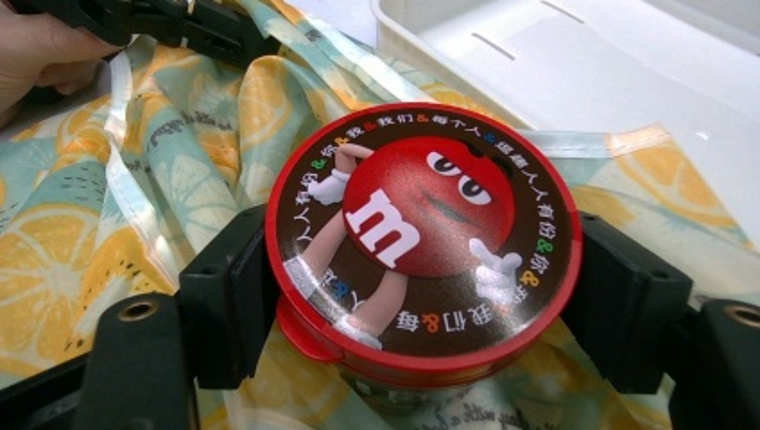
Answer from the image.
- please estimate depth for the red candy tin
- 7.8 centimetres
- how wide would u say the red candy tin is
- 6.2 centimetres
